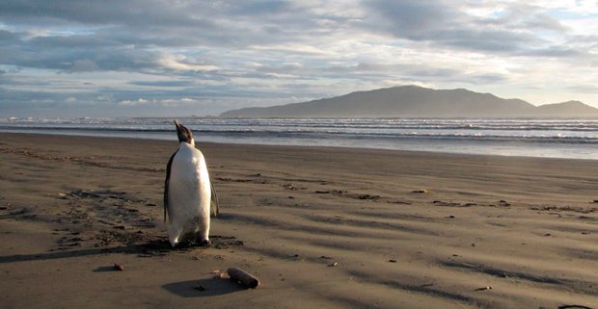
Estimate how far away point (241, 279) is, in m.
3.797
